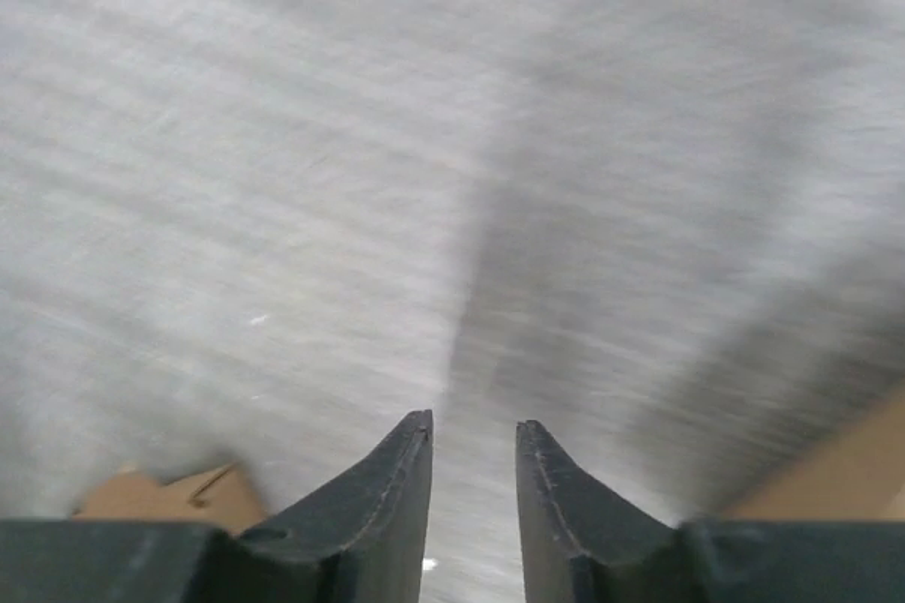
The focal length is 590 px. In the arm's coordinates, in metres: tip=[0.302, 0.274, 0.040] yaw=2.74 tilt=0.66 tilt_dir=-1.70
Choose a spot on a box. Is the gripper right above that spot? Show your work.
Box: at (892, 465)
Spot straight below the gripper: (491, 398)
Gap right in the image ≈ 0.093 m
Gap up in the image ≈ 0.003 m
Image right, in the arm's axes = (cos(yaw), sin(yaw)) = (cos(2.74), sin(2.74)) = (-0.920, 0.391)
Image up, in the arm's axes = (-sin(yaw), cos(yaw)) = (-0.391, -0.920)
Move = gap right × image right + gap up × image up = 0.093 × (-0.920, 0.391) + 0.003 × (-0.391, -0.920) = (-0.087, 0.034) m
New position = tip + move = (0.302, 0.274) + (-0.087, 0.034) = (0.215, 0.308) m
Distance to move = √((-0.087)² + 0.034²) = 0.093 m
Lined up (within 0.02 m)? 0.093 ≥ 0.02, so no
